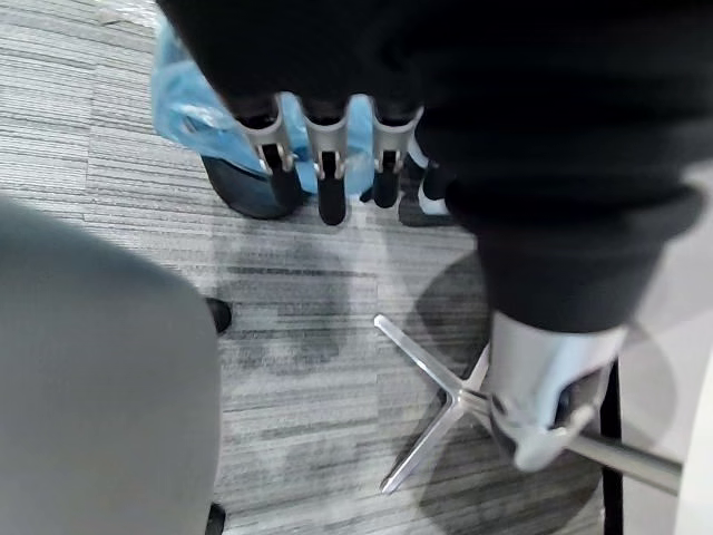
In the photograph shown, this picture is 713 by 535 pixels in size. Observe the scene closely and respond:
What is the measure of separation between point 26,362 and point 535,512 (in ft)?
3.145

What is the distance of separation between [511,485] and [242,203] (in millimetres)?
799

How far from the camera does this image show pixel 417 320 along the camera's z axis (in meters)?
0.697

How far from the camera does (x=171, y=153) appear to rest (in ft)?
1.768

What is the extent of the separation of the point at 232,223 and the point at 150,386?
0.475 m

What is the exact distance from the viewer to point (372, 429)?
64.3 centimetres

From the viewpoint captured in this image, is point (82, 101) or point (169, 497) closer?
point (169, 497)

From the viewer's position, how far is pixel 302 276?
2.011 ft

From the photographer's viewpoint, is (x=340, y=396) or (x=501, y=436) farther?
(x=340, y=396)

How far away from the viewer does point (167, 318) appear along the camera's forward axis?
15.0cm

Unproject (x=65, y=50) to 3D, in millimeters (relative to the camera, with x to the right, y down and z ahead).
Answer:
(-449, -336, 494)

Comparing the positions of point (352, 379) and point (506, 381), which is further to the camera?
point (352, 379)

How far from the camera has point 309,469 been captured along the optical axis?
0.593 metres

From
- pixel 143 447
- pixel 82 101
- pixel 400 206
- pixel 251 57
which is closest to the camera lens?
pixel 251 57

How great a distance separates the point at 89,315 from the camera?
117mm

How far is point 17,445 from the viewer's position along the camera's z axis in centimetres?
9.7

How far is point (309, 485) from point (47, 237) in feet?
1.993

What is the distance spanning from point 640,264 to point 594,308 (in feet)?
0.034

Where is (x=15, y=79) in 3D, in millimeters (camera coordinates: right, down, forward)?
(-500, -280, 467)

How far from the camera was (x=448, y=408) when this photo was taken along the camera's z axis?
65.5cm

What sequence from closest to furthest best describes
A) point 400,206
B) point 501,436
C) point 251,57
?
point 251,57 < point 501,436 < point 400,206

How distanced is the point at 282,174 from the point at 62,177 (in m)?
0.526

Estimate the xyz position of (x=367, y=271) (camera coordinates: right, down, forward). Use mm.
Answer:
(0, -12, 664)
